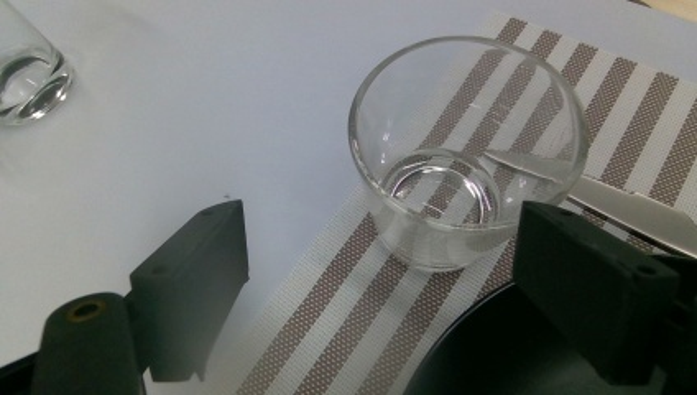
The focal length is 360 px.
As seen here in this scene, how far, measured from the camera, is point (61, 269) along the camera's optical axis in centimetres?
20.4

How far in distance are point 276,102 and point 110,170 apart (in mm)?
115

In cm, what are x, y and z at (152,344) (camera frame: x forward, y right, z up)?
(6.6, -3.6, -2.7)

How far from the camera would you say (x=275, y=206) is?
0.20 m

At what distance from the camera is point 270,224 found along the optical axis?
0.20 meters

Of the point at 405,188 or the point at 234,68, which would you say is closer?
the point at 405,188

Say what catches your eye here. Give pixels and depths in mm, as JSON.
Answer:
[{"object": "knife", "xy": [632, 211], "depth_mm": 178}]

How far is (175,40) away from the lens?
0.27 meters

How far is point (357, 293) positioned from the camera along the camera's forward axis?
0.590 ft

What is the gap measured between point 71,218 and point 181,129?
0.278 ft

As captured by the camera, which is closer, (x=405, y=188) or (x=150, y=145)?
(x=405, y=188)

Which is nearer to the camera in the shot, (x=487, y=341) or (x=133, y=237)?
(x=487, y=341)

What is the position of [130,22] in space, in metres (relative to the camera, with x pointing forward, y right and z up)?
(0.280, -0.172, 0.138)

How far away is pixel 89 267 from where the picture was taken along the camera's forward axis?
20.3 cm

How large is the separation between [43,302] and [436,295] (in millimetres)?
214

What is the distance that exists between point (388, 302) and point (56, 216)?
20.8 centimetres

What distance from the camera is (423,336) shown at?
0.17 metres

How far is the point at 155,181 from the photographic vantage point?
22.0 centimetres
